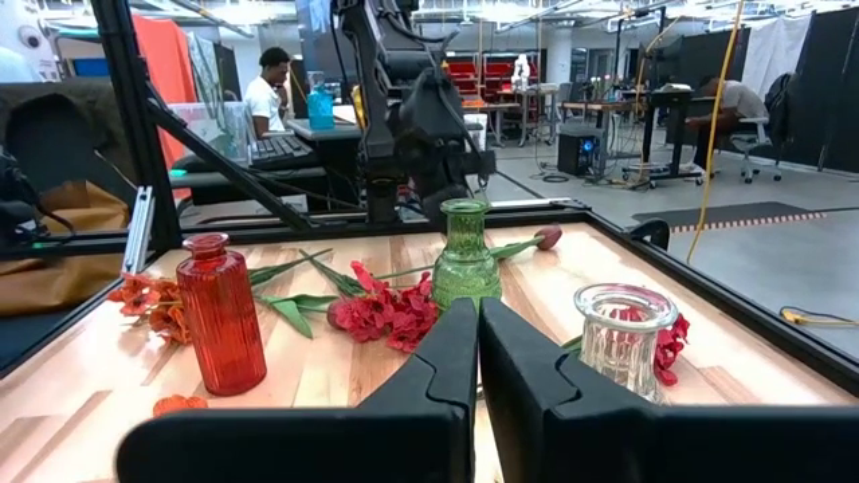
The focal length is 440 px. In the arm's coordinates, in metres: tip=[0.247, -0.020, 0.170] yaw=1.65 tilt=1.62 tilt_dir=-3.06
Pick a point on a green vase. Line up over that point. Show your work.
Green vase: pixel (466, 277)
Spot straight below the gripper: below the picture
Gap right in the picture ~ 0.014 m
Gap up in the picture ~ 0.289 m
Picture right, in the arm's axes = (cos(yaw), sin(yaw)) = (cos(1.65), sin(1.65)) = (-0.079, 0.997)
Picture up, in the arm's axes = (-sin(yaw), cos(yaw)) = (-0.997, -0.079)
Move = gap right * picture right + gap up * picture up = 0.014 * (-0.079, 0.997) + 0.289 * (-0.997, -0.079) = (-0.289, -0.009) m
New position = tip + move = (0.247, -0.020) + (-0.289, -0.009) = (-0.042, -0.029) m
Distance to move = sqrt((-0.289)**2 + (-0.009)**2) = 0.289 m
Lined up to begin with (within 0.02 m)? 0.289 >= 0.02, so no
